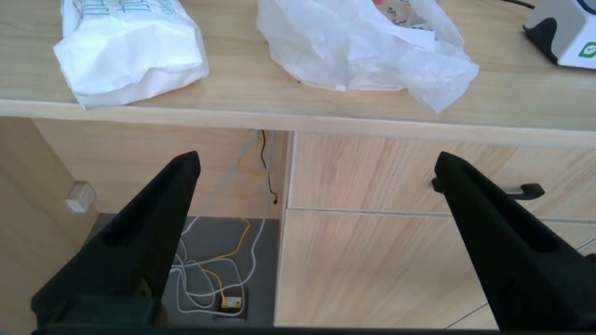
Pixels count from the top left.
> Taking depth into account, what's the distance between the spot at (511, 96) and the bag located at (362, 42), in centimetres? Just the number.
19.3
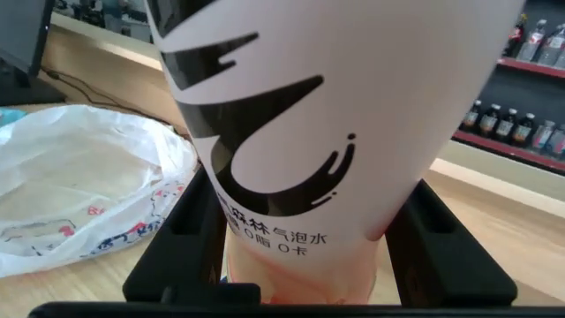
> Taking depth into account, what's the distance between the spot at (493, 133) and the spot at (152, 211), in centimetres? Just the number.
185.1
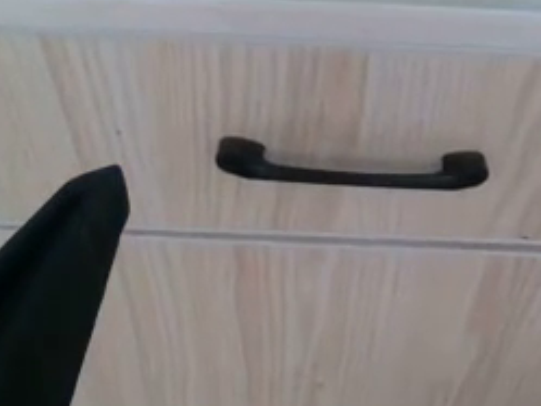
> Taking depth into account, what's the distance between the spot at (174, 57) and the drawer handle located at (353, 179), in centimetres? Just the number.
9.0
